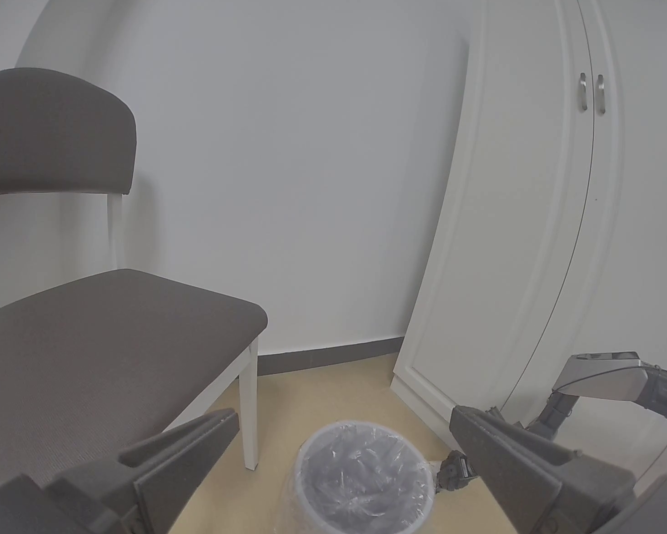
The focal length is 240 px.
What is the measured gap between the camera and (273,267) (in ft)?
2.305

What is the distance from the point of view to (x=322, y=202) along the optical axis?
71.7 cm

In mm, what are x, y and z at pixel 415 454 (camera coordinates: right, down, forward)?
(146, 332, 324)

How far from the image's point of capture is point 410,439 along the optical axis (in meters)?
0.601

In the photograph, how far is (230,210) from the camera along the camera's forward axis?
599mm

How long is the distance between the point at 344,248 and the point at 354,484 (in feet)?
2.204

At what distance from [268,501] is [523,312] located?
28.71 inches

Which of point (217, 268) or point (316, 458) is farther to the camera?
point (217, 268)

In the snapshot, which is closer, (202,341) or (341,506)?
(202,341)

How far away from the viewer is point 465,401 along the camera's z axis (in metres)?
0.544

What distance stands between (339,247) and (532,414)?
735 mm

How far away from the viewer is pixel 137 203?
478mm

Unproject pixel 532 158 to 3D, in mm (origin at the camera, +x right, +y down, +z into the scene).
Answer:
(473, -278, 435)

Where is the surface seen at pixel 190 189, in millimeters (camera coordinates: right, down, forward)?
(-361, -202, 537)

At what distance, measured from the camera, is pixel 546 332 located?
0.386 meters

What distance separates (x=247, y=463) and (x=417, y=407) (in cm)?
58.5

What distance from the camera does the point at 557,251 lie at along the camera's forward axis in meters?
0.385

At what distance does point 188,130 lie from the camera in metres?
0.492

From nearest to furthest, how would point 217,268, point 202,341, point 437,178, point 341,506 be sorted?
point 202,341
point 341,506
point 217,268
point 437,178

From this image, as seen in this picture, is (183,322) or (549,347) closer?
(183,322)

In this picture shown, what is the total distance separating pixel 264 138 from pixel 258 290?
43.5cm

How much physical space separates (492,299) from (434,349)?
0.248 meters

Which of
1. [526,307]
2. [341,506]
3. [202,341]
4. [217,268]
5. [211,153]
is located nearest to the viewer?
[202,341]
